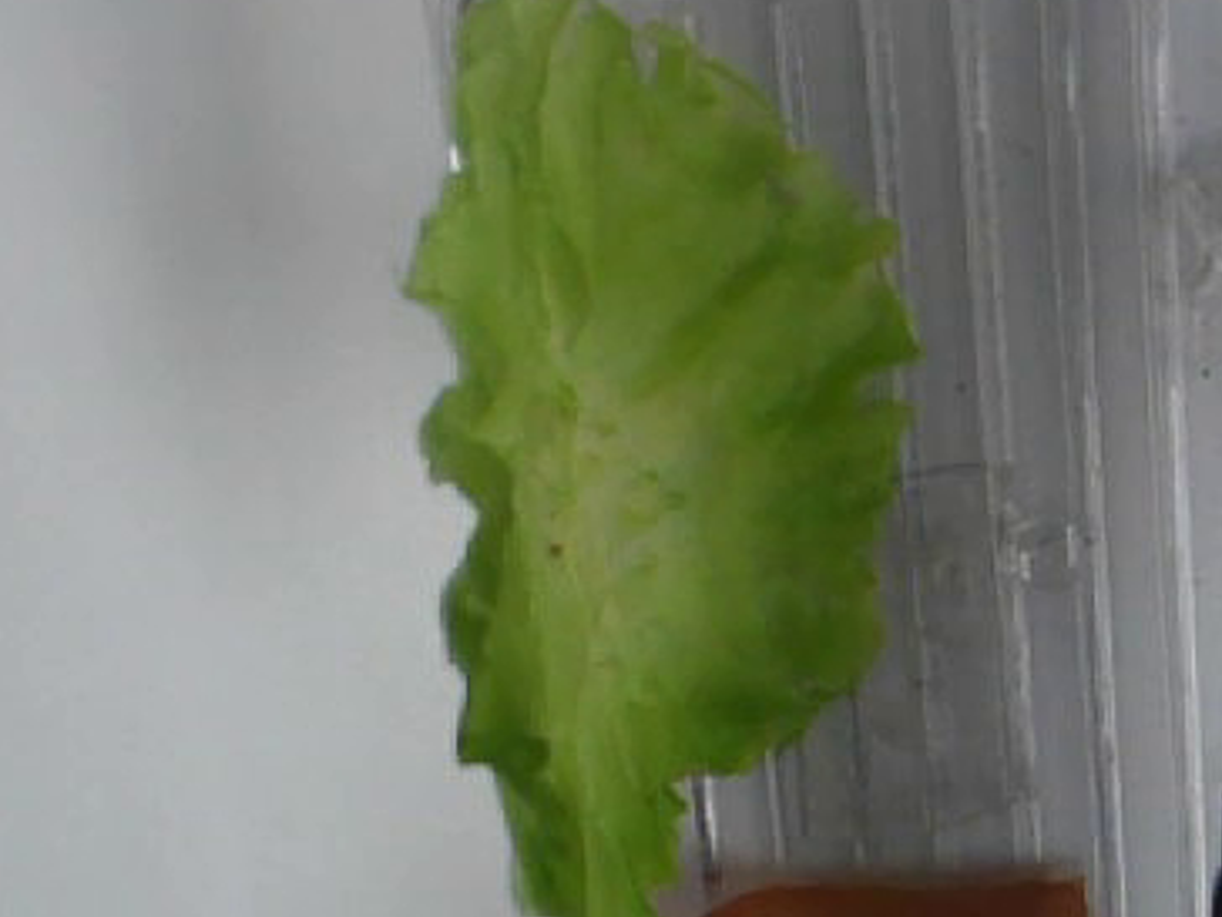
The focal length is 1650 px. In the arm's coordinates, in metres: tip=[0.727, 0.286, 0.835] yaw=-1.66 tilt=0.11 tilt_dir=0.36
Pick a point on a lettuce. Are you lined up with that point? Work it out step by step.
Lettuce: pixel (666, 303)
Going straight down, the gripper lands at: (617, 513)
Offset right in the image ≈ 0.005 m
Offset up in the image ≈ 0.024 m
Image right, in the arm's axes = (cos(yaw), sin(yaw)) = (cos(-1.66), sin(-1.66)) = (-0.089, -0.996)
Image up, in the arm's axes = (-sin(yaw), cos(yaw)) = (0.996, -0.089)
Move = offset right · image right + offset up · image up = 0.005 · (-0.089, -0.996) + 0.024 · (0.996, -0.089) = (0.023, -0.007) m
Target = tip + move = (0.727, 0.286) + (0.023, -0.007) = (0.750, 0.279) m
Distance to move = √(0.023² + (-0.007)²) = 0.024 m
Lined up (within 0.02 m)? 0.024 ≥ 0.02, so no
